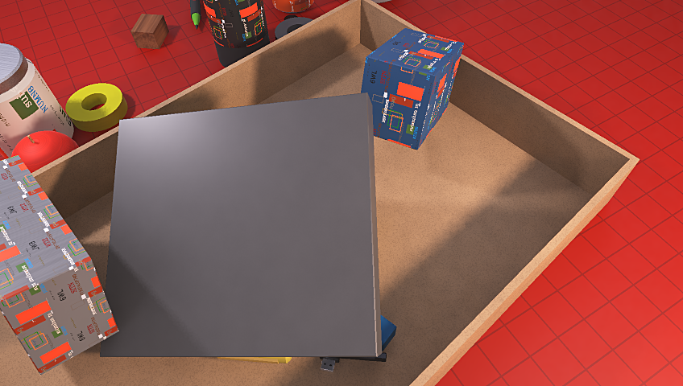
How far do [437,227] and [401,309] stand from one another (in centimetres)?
10.3

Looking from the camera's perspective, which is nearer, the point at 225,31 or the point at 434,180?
the point at 434,180

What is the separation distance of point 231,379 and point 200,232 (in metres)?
0.135

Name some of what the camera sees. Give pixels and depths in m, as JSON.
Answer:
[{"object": "box", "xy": [410, 84], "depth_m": 0.465}, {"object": "block", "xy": [150, 31], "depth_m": 0.695}]

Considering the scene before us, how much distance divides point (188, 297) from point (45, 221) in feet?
0.415

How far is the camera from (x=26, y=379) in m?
0.436

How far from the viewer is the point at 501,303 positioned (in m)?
0.395

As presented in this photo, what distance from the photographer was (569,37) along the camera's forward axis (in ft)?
2.349

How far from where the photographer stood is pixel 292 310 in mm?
388

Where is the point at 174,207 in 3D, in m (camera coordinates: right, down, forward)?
(-0.148, 0.012, 0.430)

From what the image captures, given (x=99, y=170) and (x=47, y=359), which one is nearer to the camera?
(x=47, y=359)

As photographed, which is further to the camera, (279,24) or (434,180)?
(279,24)

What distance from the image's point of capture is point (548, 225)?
0.522 metres

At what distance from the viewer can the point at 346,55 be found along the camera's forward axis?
69.6 cm

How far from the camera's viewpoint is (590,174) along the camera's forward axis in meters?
0.529

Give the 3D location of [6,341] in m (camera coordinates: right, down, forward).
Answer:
(-0.315, 0.140, 0.457)

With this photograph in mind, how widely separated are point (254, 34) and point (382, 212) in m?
0.303

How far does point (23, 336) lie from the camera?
0.351m
